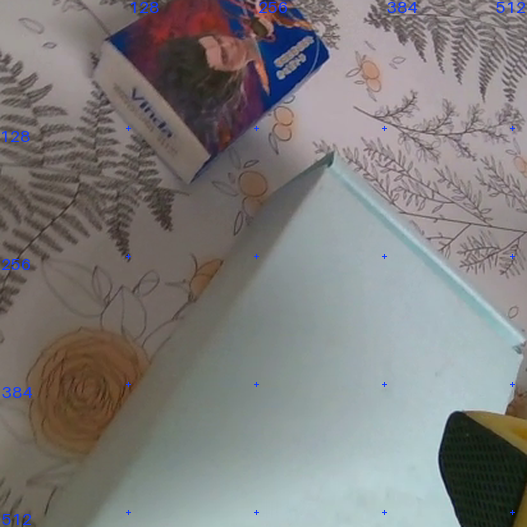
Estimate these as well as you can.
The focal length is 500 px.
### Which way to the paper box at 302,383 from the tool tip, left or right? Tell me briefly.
Right.

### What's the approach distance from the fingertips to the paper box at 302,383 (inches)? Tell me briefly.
1.5 inches or so.

